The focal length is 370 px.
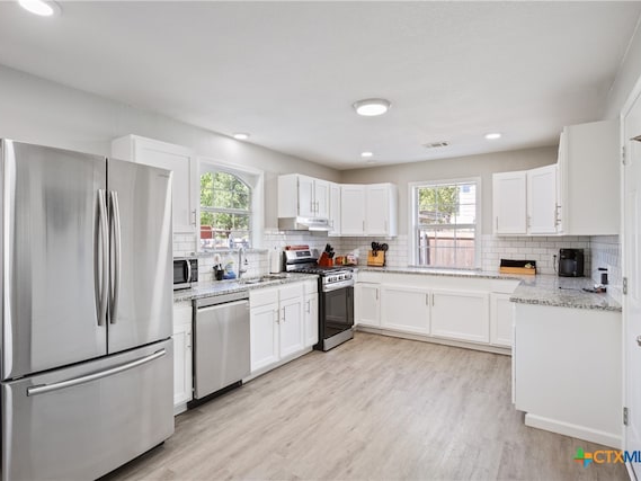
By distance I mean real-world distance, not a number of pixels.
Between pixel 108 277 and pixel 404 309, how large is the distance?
3.65m

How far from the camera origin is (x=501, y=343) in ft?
13.8

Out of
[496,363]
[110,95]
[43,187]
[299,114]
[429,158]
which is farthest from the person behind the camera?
[429,158]

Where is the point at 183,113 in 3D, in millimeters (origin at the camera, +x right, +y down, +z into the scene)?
(-1208, -1116, 3242)

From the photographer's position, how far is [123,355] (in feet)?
6.84

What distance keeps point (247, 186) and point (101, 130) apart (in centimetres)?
180

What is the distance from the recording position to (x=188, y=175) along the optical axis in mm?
3263

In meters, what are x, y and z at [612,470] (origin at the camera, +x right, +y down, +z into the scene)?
(1.67, 1.32, 2.20)

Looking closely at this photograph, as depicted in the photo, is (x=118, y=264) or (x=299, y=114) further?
(x=299, y=114)

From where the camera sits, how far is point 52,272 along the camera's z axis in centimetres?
180

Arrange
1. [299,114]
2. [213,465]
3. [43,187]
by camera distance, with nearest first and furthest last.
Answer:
[43,187]
[213,465]
[299,114]

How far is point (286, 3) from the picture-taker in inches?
69.1

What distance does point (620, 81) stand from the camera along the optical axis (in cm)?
250

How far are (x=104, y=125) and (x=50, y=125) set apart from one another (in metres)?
0.39

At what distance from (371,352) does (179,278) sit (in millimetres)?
2337

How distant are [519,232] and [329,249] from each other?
2.45 meters

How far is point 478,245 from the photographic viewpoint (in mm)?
5091

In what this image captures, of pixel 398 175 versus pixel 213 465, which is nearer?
pixel 213 465

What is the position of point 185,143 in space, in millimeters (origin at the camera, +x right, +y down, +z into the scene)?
(-1287, -921, 3513)

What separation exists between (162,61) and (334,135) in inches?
80.6

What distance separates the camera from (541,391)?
8.66 ft

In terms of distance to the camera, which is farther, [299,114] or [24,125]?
[299,114]

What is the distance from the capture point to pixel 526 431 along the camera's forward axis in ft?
8.50
